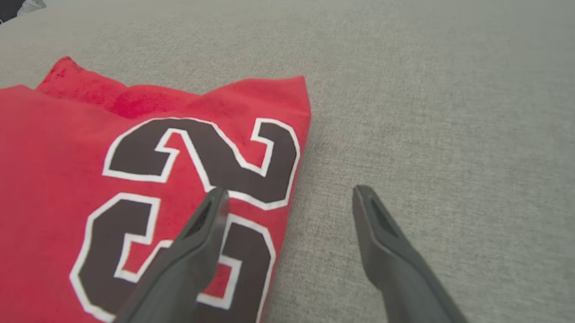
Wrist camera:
Taking depth into account, pixel (197, 240) and pixel (351, 288) are 3 in apart.
The z-distance from the camera to pixel (415, 98) is 7 in.
From the viewpoint of this photo, pixel (156, 61) is 10 in away.
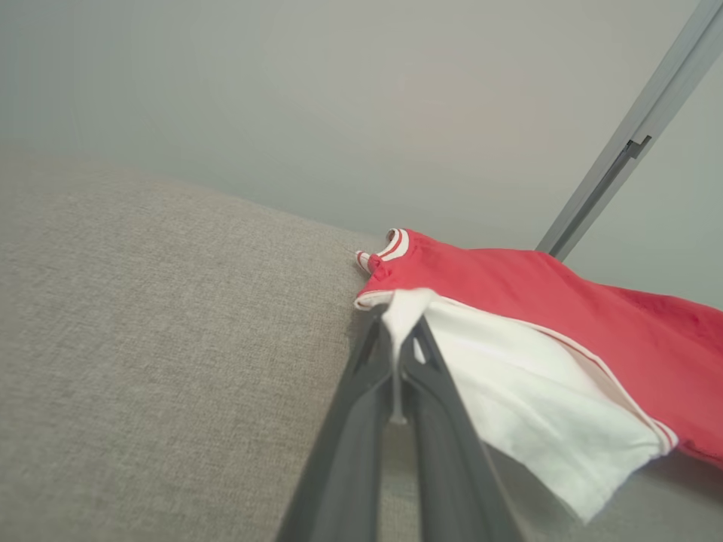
Taking depth into account, pixel (341, 312) and pixel (54, 461) are 5 in apart.
The z-distance from the camera to pixel (218, 271) is 9 in.
From the viewpoint of this photo, pixel (54, 461) is 5 in away.
